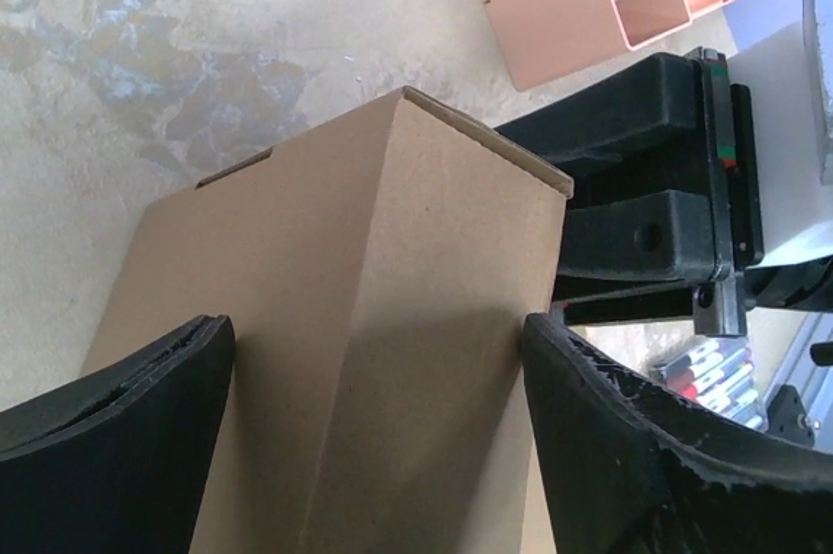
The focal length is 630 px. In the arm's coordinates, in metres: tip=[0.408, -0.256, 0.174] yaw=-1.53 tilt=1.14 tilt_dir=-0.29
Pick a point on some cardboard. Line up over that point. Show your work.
Cardboard: pixel (364, 242)
Going straight down, the gripper lands at: (374, 328)
Gap right in the picture ≈ -0.016 m
Gap up in the picture ≈ 0.016 m
Picture right, in the arm's axes = (cos(yaw), sin(yaw)) = (cos(-1.53), sin(-1.53)) = (0.041, -0.999)
Picture up, in the arm's axes = (-sin(yaw), cos(yaw)) = (0.999, 0.041)
Move = gap right × picture right + gap up × picture up = -0.016 × (0.041, -0.999) + 0.016 × (0.999, 0.041) = (0.015, 0.017) m
Goal = tip + move = (0.408, -0.256) + (0.015, 0.017) = (0.423, -0.239) m
Length of the move = √(0.015² + 0.017²) = 0.023 m
Lined up before the move (within 0.02 m)? 0.023 ≥ 0.02, so no
